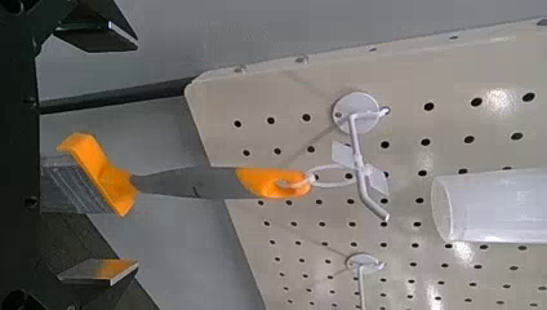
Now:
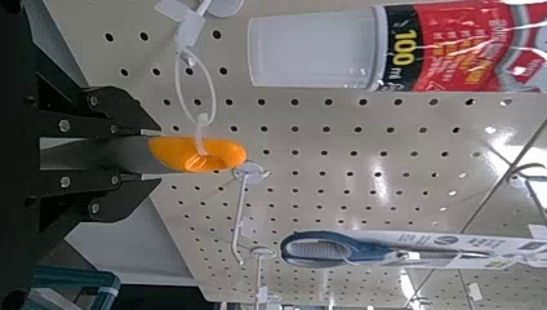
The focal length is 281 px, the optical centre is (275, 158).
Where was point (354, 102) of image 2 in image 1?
hidden
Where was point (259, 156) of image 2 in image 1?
[375, 249]
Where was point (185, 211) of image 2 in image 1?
[289, 296]
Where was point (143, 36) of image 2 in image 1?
[277, 151]
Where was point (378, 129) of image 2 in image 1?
hidden
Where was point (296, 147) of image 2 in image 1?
[416, 241]
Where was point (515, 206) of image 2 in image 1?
out of view
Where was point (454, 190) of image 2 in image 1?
out of view
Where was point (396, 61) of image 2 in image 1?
out of view
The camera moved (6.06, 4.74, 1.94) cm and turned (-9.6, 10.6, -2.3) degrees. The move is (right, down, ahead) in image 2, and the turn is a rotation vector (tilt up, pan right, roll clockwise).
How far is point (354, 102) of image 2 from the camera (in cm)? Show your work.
Match in image 1: hidden, so can't triangulate
Depth by eye ≈ 23.9 cm
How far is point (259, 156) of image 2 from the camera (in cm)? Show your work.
Match in image 1: (375, 249)
Lens distortion: small
Without the rotation = (375, 249) rotated by (9.6, -10.6, 2.3) degrees = (314, 199)
Shift in x = 314 - 259 = 55 px
Pixels from centre = 314 - 275 = 39 px
Depth = (focal length × move right - pixels from centre × move ahead) / shift = (281 × 6.06 - 39 × 1.94) / 55 = (1702.86 - 75.66) / 55 = 1627.2 / 55 = 29.6 cm
